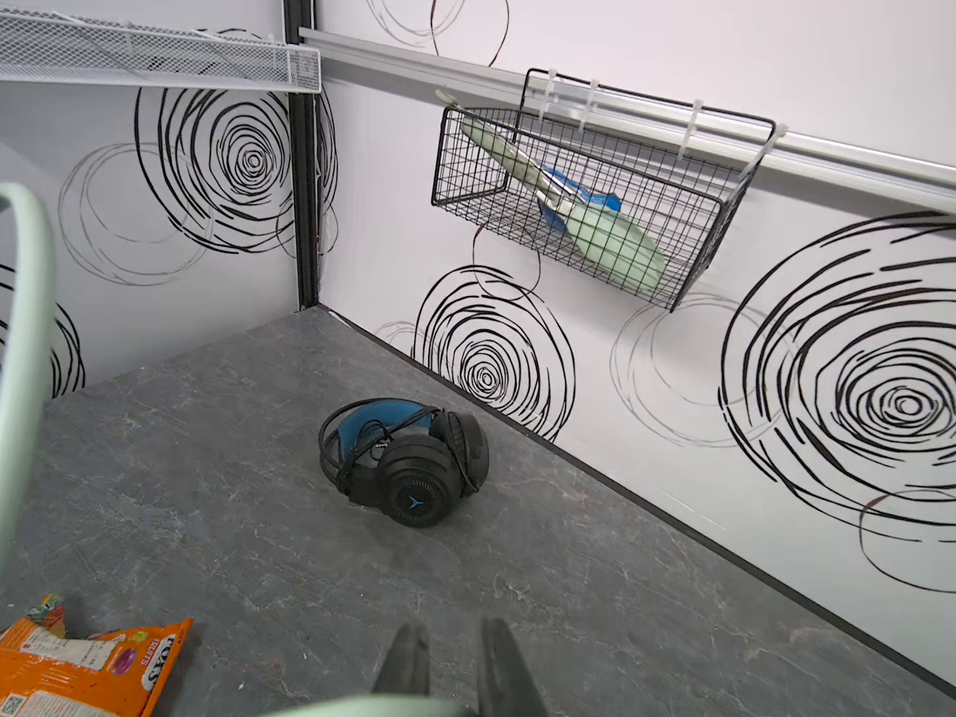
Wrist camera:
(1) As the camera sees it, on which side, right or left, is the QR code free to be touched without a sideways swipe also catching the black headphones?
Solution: Left.
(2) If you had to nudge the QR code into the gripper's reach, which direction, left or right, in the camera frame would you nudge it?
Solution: Right.
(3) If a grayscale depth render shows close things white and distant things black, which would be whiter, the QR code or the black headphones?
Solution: The QR code.
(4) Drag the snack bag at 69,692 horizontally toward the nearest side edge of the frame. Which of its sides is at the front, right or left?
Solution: Left.
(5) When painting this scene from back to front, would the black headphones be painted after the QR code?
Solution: No.
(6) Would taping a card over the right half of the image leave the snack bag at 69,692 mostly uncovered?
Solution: Yes.
